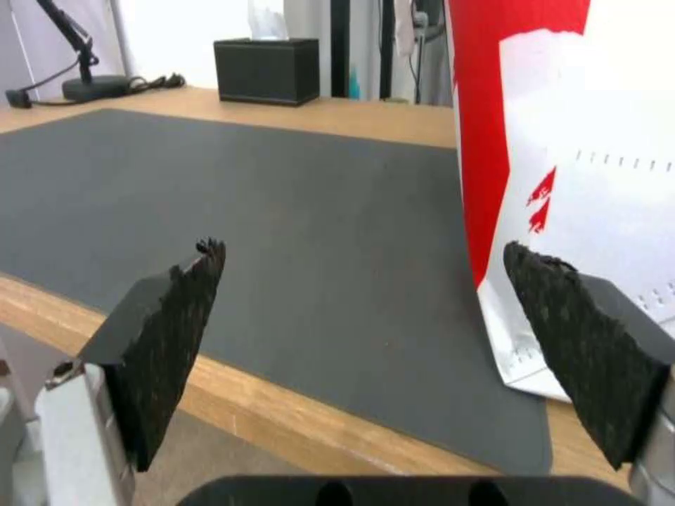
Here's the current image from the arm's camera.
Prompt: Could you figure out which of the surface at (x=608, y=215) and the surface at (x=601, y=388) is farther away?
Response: the surface at (x=608, y=215)

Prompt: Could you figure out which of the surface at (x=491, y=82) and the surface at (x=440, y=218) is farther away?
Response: the surface at (x=440, y=218)

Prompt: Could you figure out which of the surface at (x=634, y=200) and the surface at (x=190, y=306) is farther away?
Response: the surface at (x=634, y=200)

